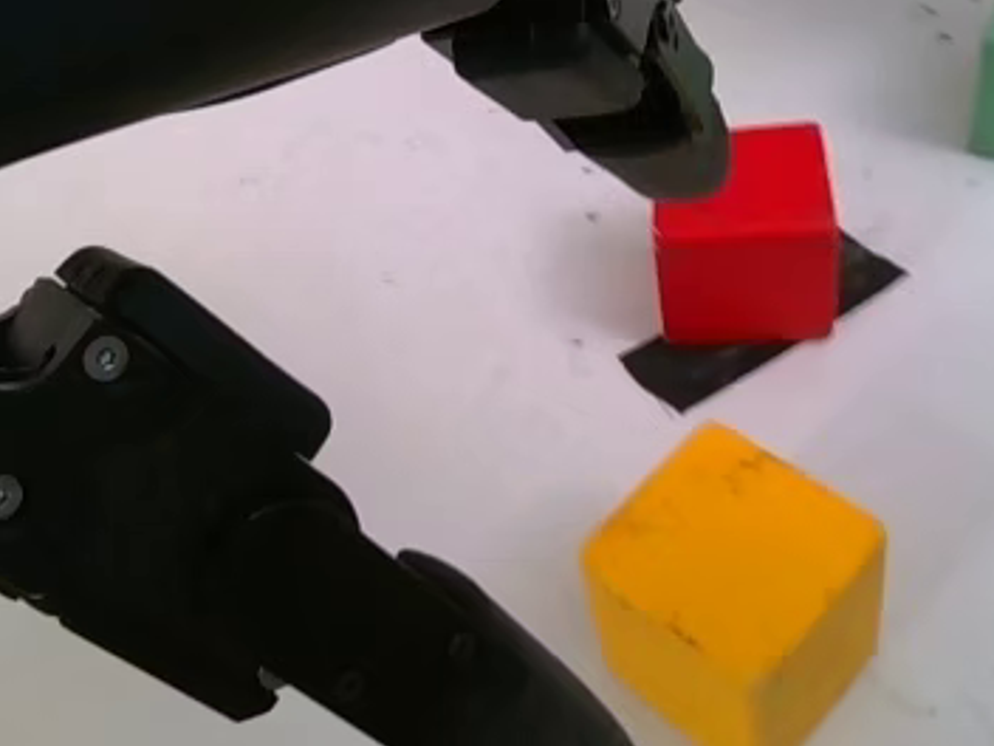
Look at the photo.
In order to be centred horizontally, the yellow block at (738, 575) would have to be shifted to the left.
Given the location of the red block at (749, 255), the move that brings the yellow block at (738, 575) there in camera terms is 2.5cm right, 6.2cm up and 7.7cm forward.
